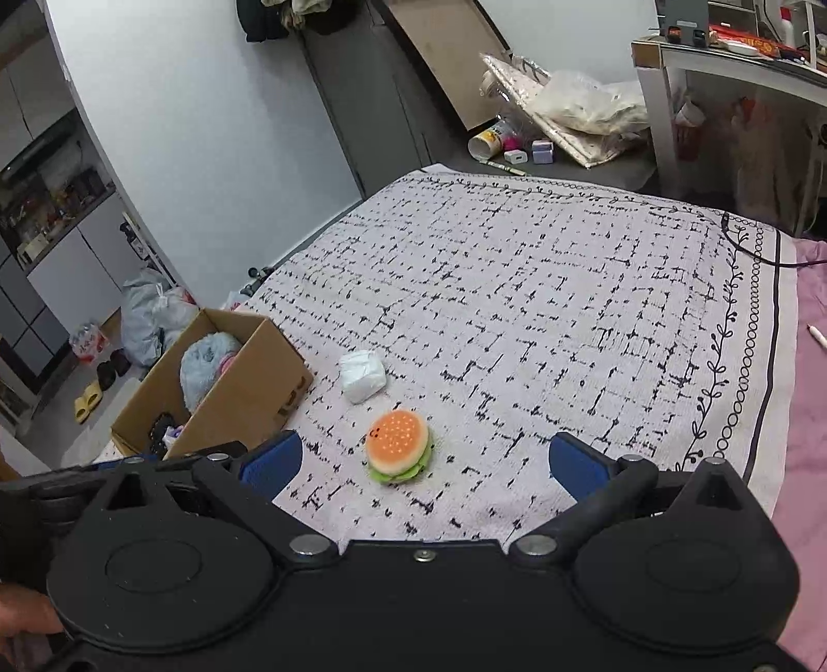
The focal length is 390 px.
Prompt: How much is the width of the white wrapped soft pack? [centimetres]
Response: approximately 4.4 centimetres

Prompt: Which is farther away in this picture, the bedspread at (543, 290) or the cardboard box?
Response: the bedspread

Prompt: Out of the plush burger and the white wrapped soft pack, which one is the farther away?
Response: the white wrapped soft pack

